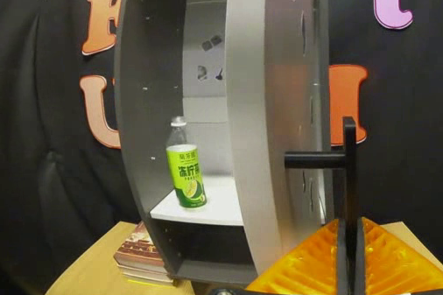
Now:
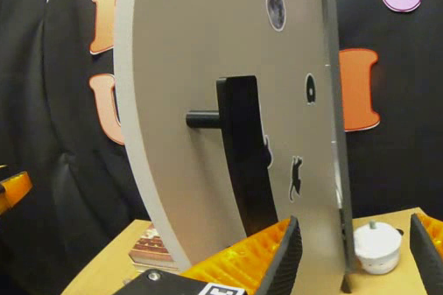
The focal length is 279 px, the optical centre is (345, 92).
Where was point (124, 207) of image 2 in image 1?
[110, 208]
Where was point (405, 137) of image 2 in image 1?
[391, 154]
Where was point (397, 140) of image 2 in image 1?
[382, 156]
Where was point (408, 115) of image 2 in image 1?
[394, 132]
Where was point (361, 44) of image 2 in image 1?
[351, 60]
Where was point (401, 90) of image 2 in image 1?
[388, 107]
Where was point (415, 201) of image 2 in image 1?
[398, 216]
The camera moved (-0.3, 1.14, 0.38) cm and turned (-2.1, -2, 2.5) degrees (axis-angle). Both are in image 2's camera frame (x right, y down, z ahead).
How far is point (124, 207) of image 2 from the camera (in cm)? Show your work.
Same point in image 1: (110, 208)
Lens distortion: too large to triangulate
Depth by eye ≈ 69.6 cm
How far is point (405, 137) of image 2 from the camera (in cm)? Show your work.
Same point in image 1: (391, 154)
Lens distortion: too large to triangulate
Depth by eye ≈ 44.6 cm
